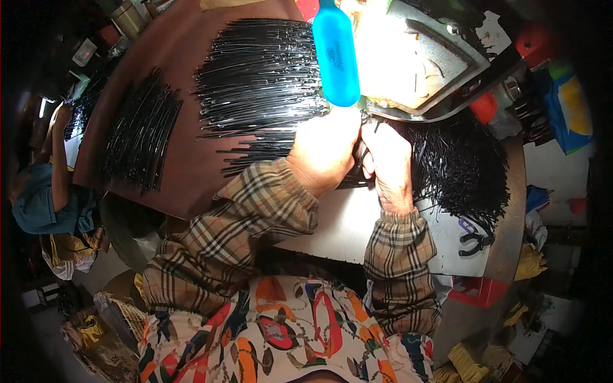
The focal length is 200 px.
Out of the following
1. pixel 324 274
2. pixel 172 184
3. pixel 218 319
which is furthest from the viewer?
pixel 324 274

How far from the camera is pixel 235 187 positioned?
8.02 inches

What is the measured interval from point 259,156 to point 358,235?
0.682 ft

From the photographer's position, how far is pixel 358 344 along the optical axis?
0.192 meters

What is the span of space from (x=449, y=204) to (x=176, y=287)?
47.1cm

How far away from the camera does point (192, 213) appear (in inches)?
11.72

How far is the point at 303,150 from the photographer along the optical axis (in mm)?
207

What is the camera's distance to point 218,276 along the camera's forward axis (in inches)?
8.48

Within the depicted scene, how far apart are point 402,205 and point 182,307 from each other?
298mm

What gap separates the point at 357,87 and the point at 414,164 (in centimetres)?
27.1

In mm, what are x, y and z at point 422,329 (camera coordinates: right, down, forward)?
(175, 187, 202)

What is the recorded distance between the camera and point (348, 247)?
0.316m

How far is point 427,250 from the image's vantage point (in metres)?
0.240

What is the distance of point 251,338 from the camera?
0.171 meters

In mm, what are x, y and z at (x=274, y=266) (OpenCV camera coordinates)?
(-61, 132, 387)

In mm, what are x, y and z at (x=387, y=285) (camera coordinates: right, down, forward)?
(137, 136, 278)

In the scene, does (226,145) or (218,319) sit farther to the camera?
(226,145)

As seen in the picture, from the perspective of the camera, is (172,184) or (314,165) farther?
(172,184)

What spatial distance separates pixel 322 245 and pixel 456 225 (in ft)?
1.028

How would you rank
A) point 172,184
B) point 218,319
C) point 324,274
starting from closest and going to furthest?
point 218,319, point 172,184, point 324,274

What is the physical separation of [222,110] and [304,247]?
27.2 centimetres

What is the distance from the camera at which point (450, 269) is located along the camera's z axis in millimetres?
335
